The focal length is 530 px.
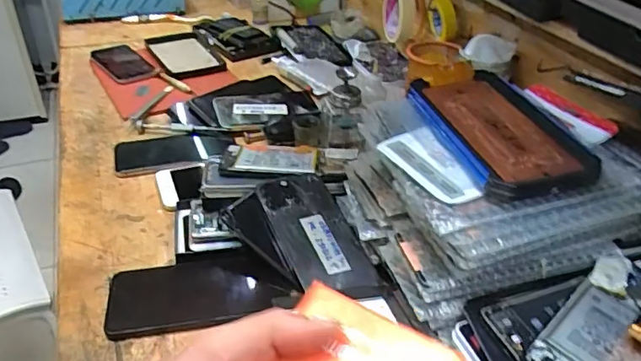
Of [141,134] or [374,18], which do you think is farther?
[374,18]

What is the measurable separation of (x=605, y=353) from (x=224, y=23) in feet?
2.792

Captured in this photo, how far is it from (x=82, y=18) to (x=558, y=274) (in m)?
0.953

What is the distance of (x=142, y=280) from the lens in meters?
0.510

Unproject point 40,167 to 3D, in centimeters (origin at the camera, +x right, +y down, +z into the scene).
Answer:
(-93.5, -4.4, 176.7)

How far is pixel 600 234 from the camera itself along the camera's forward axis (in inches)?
16.86

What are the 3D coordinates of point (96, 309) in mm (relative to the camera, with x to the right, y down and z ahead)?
(-203, 118, 481)

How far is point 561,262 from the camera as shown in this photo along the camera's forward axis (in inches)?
16.76

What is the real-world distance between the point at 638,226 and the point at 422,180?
0.192 meters

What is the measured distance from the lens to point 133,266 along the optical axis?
1.725ft

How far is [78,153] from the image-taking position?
2.220 ft

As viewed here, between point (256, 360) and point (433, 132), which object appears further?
point (433, 132)

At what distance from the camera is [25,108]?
1872mm

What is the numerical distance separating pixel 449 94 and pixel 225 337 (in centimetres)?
32.5

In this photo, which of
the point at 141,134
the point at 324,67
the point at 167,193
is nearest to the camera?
the point at 167,193

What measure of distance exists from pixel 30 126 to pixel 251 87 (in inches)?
57.02

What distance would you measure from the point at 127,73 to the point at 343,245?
1.752ft

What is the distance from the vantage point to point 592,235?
42.6cm

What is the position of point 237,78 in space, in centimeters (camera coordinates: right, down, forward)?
(-13.7, -16.7, 87.1)

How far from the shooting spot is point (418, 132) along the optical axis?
0.458 m

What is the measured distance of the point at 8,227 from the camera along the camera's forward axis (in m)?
0.965

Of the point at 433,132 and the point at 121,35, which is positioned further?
the point at 121,35

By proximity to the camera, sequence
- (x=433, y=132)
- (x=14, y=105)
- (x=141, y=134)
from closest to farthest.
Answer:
1. (x=433, y=132)
2. (x=141, y=134)
3. (x=14, y=105)
